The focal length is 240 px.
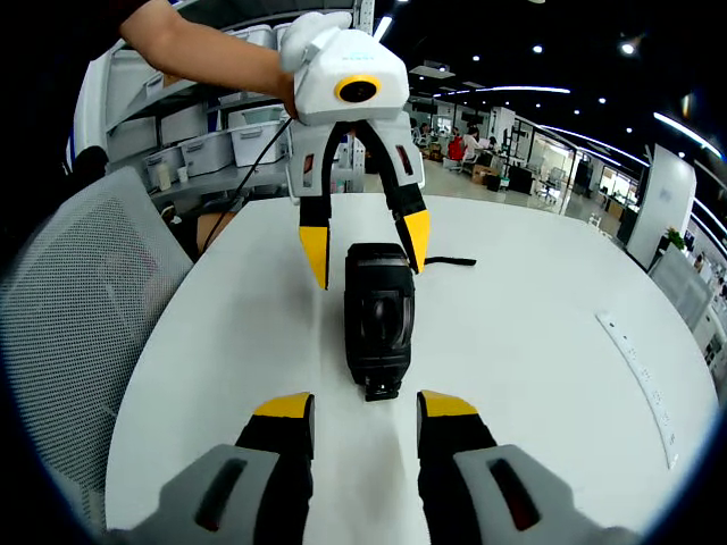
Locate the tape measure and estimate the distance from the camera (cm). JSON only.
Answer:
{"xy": [377, 308], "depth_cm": 13.9}

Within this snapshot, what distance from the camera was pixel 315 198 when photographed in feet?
0.53

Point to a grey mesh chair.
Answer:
[69,295]

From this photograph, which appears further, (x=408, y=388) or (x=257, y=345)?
(x=257, y=345)

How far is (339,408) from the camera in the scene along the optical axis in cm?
15.0

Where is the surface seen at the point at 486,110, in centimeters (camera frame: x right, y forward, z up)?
(298.6, 436.3, 428.1)

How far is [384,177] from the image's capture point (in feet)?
0.56

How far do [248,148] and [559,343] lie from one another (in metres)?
1.39

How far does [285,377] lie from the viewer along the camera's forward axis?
0.17 metres

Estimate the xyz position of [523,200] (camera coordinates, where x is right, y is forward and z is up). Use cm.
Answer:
(285.1, 357.2, 148.4)

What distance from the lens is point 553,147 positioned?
3743mm

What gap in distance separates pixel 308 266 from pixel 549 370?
28.9cm

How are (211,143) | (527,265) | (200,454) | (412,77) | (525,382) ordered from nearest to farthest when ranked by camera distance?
(200,454), (525,382), (527,265), (211,143), (412,77)

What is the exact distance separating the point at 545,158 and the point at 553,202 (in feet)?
3.86

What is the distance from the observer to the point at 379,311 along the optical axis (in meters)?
0.14

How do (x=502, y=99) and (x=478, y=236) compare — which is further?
(x=502, y=99)

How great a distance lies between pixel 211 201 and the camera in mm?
1487

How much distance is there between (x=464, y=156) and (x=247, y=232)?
5128 millimetres

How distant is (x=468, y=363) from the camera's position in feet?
0.59
